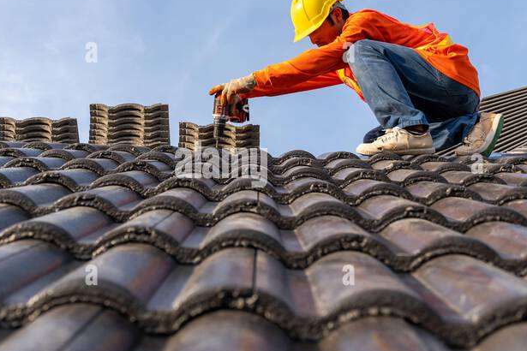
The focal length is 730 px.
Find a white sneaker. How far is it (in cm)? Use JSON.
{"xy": [398, 143], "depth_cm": 271.6}
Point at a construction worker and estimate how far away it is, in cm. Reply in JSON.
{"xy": [383, 77], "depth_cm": 270.6}
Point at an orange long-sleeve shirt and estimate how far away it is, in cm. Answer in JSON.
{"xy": [364, 29], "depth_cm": 278.0}
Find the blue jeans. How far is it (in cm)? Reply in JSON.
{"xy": [411, 92], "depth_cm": 287.6}
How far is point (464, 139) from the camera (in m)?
2.88
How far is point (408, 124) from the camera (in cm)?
270.3
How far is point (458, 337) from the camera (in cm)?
116.6
